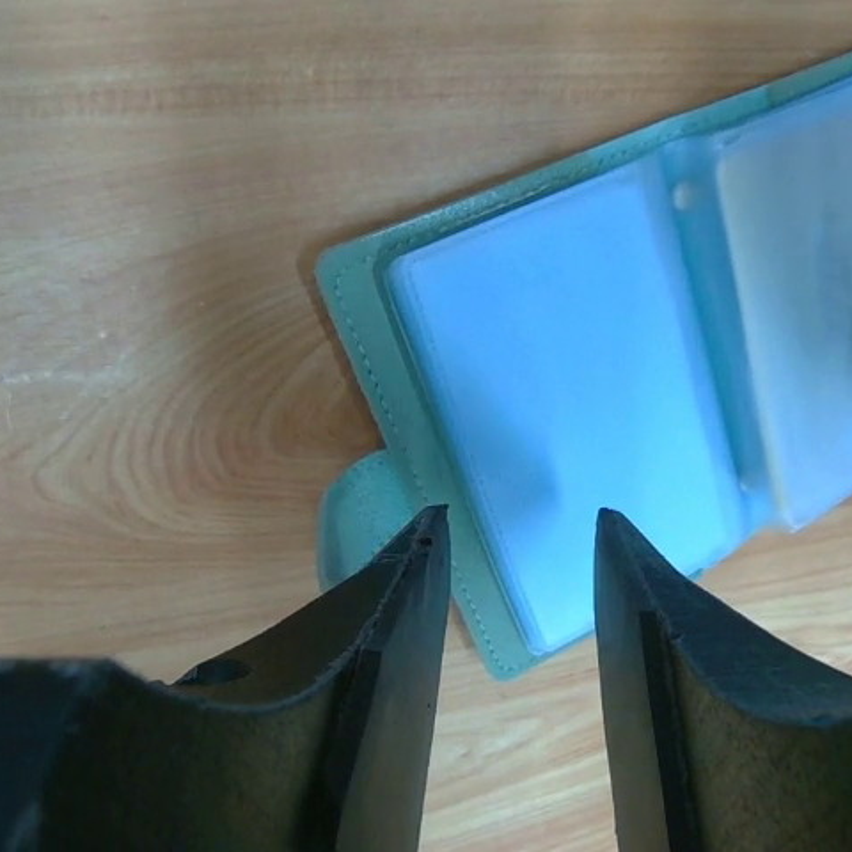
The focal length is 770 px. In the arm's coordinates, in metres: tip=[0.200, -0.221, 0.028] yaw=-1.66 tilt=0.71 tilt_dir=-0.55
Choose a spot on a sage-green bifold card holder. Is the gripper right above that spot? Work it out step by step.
Sage-green bifold card holder: pixel (625, 329)
Spot straight below the gripper: (497, 501)
Error right in the image ≈ 0.028 m
Error up in the image ≈ 0.035 m
Image right, in the arm's axes = (cos(yaw), sin(yaw)) = (cos(-1.66), sin(-1.66)) = (-0.089, -0.996)
Image up, in the arm's axes = (-sin(yaw), cos(yaw)) = (0.996, -0.089)
Move = error right × image right + error up × image up = 0.028 × (-0.089, -0.996) + 0.035 × (0.996, -0.089) = (0.032, -0.031) m
New position = tip + move = (0.200, -0.221) + (0.032, -0.031) = (0.232, -0.252) m
Length of the move = √(0.032² + (-0.031)²) = 0.045 m
Lined up (within 0.02 m)? 0.045 ≥ 0.02, so no
